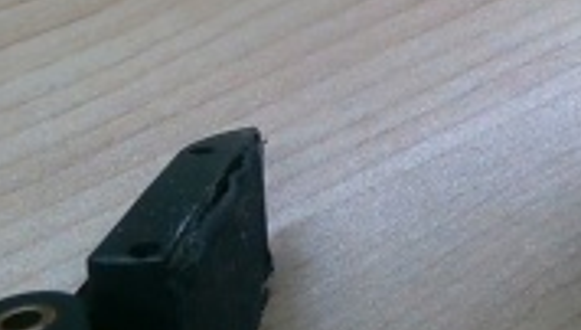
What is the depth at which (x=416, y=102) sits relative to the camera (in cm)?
12.0

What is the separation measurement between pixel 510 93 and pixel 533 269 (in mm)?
32

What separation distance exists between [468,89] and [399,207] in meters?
0.025

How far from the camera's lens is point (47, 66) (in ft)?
0.439

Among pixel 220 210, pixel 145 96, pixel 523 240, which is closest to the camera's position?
pixel 220 210

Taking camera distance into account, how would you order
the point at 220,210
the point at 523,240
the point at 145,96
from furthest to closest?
the point at 145,96 → the point at 523,240 → the point at 220,210

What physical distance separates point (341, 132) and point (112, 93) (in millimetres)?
41

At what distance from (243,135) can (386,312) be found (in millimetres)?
34

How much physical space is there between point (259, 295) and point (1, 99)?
0.062 meters

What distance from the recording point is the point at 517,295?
0.335 feet

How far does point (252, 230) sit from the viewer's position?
0.089 m

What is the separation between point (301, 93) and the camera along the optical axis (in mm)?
124

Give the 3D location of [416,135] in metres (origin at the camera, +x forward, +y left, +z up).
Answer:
(0.117, -0.021, 0.005)

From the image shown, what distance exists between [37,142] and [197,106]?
0.027 m

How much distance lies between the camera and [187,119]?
4.91 inches

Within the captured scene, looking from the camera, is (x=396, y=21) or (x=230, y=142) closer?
(x=230, y=142)

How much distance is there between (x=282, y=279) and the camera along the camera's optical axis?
10.9 centimetres

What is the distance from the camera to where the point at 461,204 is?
0.110 metres

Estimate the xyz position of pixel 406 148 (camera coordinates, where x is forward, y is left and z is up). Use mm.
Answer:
(116, -19, 3)

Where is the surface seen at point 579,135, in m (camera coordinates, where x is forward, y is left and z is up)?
(0.113, -0.048, 0.005)

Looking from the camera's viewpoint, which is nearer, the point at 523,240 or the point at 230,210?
the point at 230,210

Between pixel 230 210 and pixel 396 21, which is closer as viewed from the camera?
pixel 230 210

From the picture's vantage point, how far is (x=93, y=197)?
0.393 feet
